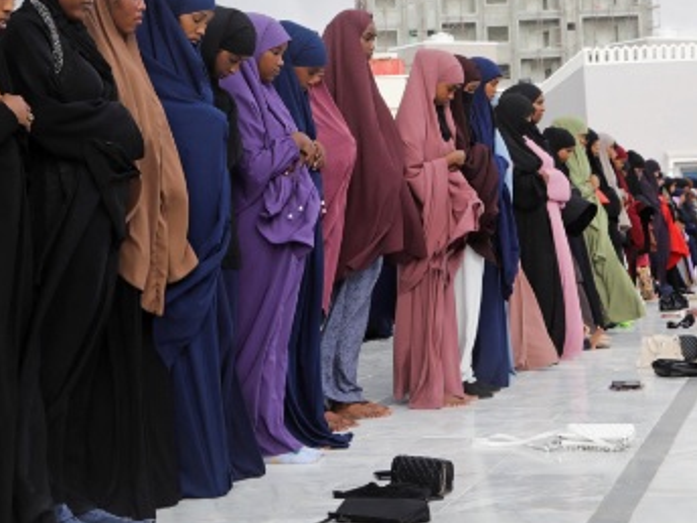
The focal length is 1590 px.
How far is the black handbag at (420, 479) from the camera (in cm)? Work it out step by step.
Edges: (376, 471), (454, 484)
True span ~ 22.5 cm
Apparent span = sqrt((454 - 376)**2 + (484 - 471)**2) = 79 px
Depth = focal length * true span / apparent span = 1590 * 22.5 / 79 = 452.8 cm
